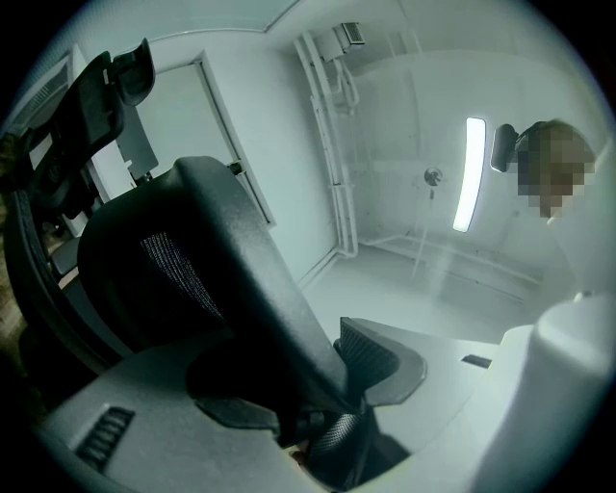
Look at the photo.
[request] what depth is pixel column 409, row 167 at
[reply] It's 167.5 cm away.
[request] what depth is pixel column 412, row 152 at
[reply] It's 152.8 cm away.
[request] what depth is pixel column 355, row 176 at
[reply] It's 230.9 cm away.
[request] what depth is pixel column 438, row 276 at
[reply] It's 200.9 cm away.
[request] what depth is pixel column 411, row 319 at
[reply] It's 168.2 cm away.
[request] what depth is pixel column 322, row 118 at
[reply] It's 139.8 cm away.
